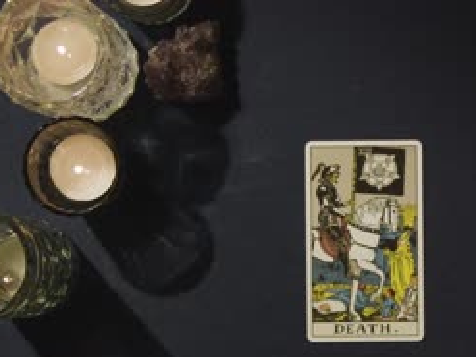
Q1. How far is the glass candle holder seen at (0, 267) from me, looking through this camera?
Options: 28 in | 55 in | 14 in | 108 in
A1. 28 in

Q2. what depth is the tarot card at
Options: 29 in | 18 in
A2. 29 in

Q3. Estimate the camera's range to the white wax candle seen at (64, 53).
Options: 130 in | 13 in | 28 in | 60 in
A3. 28 in

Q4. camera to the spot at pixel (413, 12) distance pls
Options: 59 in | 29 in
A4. 29 in

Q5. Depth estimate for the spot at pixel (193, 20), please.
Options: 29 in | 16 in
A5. 29 in

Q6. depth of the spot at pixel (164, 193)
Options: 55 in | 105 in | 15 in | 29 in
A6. 29 in

